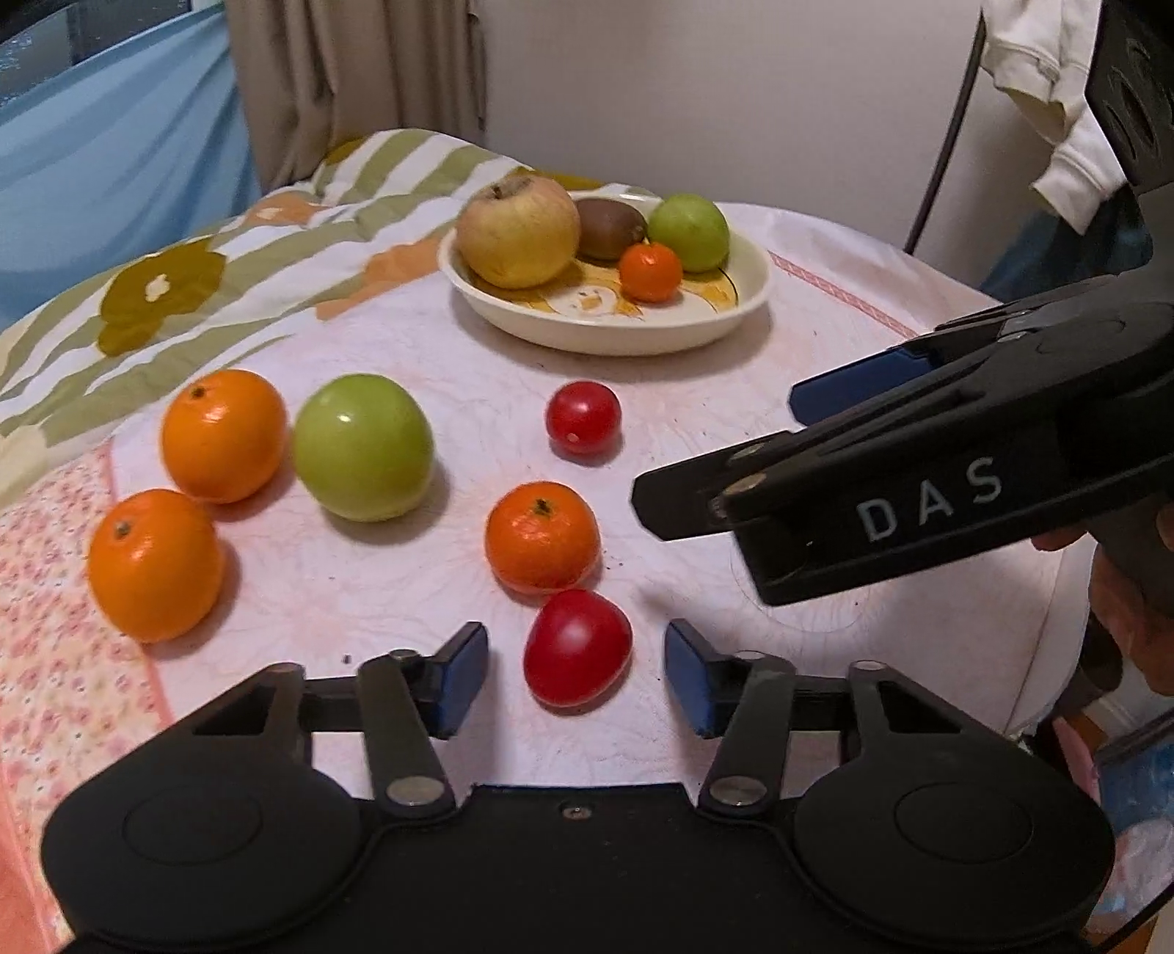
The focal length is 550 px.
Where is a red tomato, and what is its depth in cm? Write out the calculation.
Position in the image: (577, 646)
Opposite edges: (556, 710), (599, 594)
Apparent size = √((599 − 556)² + (710 − 594)²) = 124 px
Real size ≈ 3.7 cm
Distance = focal length × real size ÷ apparent size = 550 × 3.7 ÷ 124 = 16.4 cm
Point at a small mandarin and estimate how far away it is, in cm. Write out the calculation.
Position in the image: (541, 537)
Opposite edges: (486, 555), (596, 521)
Apparent size = √((596 − 486)² + (555 − 521)²) = 115 px
Real size ≈ 3.7 cm
Distance = focal length × real size ÷ apparent size = 550 × 3.7 ÷ 115 = 17.7 cm
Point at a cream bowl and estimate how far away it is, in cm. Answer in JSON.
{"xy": [742, 309], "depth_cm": 24.9}
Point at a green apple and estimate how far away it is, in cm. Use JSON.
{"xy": [364, 456], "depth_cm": 17.2}
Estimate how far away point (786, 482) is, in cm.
8.4
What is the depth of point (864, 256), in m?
0.34
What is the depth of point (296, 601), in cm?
17.8
